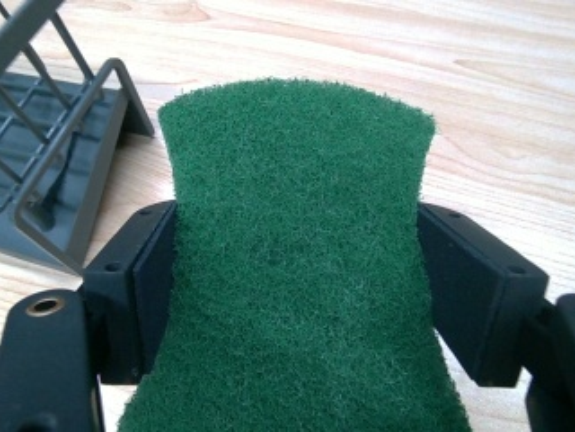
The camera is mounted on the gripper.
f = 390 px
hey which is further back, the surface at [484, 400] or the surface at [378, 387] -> the surface at [484, 400]
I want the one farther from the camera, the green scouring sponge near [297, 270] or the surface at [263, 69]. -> the surface at [263, 69]
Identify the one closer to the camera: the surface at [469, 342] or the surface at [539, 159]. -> the surface at [469, 342]
